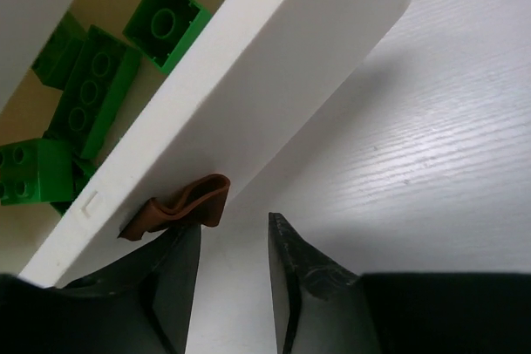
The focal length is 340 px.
[request] Straight-line distance from the fingertips of the gripper to the green brick seen at 167,21: greater than 6.1cm?
(A) No
(B) Yes
[reply] B
[request] With respect to the picture, does the lego seen at 34,166 head down or up to reach the green brick seen at 167,21?
(A) down
(B) up
[reply] B
[request] To get the lego seen at 34,166 over to the green brick seen at 167,21, would it have to go right or left in the image?
(A) left
(B) right
[reply] B
[request] Assess: does a 1cm forward motion of the gripper take the fingertips past the lego seen at 34,166?
(A) No
(B) Yes
[reply] A
